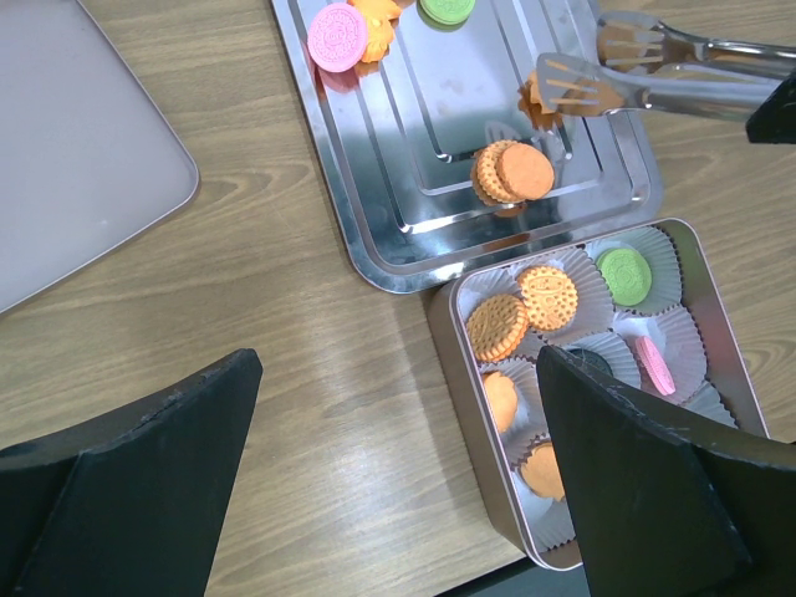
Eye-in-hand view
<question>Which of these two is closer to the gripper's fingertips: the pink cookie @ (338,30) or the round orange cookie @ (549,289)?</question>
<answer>the round orange cookie</answer>
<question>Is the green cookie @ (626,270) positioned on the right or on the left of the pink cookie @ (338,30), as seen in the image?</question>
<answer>right</answer>
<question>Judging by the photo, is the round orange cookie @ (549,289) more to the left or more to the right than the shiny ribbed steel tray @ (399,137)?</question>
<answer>right</answer>
